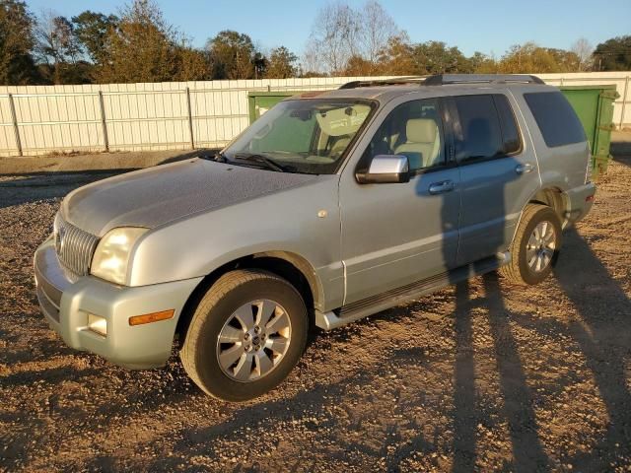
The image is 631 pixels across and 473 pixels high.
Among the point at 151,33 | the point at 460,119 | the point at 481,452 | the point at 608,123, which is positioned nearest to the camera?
the point at 481,452

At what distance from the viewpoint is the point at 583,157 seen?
17.7 feet

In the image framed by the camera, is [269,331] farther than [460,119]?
No

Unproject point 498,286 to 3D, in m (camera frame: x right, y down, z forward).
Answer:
(1.83, 0.50, 5.32)

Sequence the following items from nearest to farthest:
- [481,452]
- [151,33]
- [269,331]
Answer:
[481,452] → [269,331] → [151,33]

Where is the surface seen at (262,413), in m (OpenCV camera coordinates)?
(-0.32, 1.08, 3.24)

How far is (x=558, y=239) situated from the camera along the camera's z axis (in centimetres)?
536

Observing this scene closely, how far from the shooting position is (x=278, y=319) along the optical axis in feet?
11.0

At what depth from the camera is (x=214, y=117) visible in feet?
68.6

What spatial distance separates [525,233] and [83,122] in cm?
1958

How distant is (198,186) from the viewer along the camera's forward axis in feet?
11.4

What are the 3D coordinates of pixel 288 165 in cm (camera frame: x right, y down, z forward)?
(-19, -51, 379)

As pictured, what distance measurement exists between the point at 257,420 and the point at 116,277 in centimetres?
117

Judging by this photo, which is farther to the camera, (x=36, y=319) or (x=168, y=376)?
(x=36, y=319)

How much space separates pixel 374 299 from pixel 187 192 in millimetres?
1528

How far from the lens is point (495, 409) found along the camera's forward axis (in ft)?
10.6

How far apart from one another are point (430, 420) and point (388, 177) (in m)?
1.52

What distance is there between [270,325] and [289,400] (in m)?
0.50

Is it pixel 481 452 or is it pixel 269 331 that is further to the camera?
pixel 269 331

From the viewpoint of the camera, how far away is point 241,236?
3092 millimetres

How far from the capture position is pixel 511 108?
15.7 feet

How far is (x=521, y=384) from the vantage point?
351 centimetres

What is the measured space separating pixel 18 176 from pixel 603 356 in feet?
53.1
